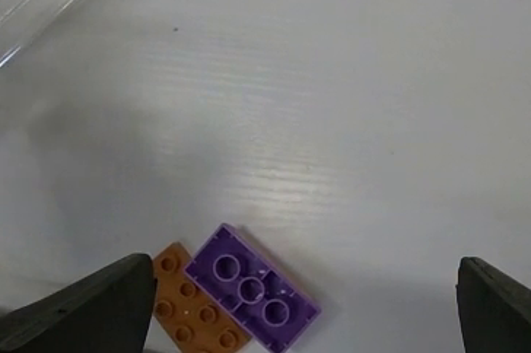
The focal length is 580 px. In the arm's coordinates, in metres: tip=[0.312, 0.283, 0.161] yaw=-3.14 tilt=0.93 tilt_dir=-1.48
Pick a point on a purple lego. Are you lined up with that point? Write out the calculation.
Purple lego: pixel (272, 309)
Where the gripper would land, going straight down: (349, 250)
Error right in the picture ~ -0.036 m
Error up in the picture ~ -0.028 m
Picture right, in the arm's axes = (cos(yaw), sin(yaw)) = (cos(-3.14), sin(-3.14)) = (-1.000, -0.002)
Picture up, in the arm's axes = (-sin(yaw), cos(yaw)) = (0.002, -1.000)
Move = error right * picture right + error up * picture up = -0.036 * (-1.000, -0.002) + (-0.028) * (0.002, -1.000) = (0.036, 0.028) m
New position = tip + move = (0.312, 0.283) + (0.036, 0.028) = (0.348, 0.311) m
Distance to move = sqrt(0.036**2 + 0.028**2) = 0.046 m
Lined up (within 0.02 m)? 0.046 >= 0.02, so no
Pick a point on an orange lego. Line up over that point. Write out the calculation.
Orange lego: pixel (206, 333)
Where the gripper would land, going straight down: (349, 250)
Error right in the picture ~ -0.070 m
Error up in the picture ~ -0.041 m
Picture right, in the arm's axes = (cos(yaw), sin(yaw)) = (cos(-3.14), sin(-3.14)) = (-1.000, -0.002)
Picture up, in the arm's axes = (-sin(yaw), cos(yaw)) = (0.002, -1.000)
Move = error right * picture right + error up * picture up = -0.070 * (-1.000, -0.002) + (-0.041) * (0.002, -1.000) = (0.070, 0.041) m
New position = tip + move = (0.312, 0.283) + (0.070, 0.041) = (0.382, 0.324) m
Distance to move = sqrt(0.070**2 + 0.041**2) = 0.081 m
Lined up already (within 0.02 m)? 0.081 >= 0.02, so no
